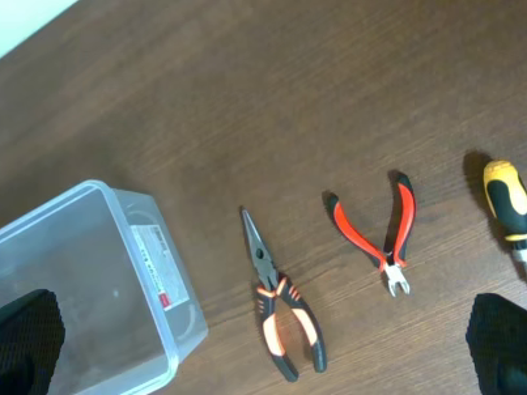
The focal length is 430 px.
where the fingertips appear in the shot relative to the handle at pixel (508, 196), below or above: below
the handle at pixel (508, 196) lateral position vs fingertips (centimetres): 19.9 right
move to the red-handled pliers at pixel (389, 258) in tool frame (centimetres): 11.2 right / 17.3 down / 24.3 forward
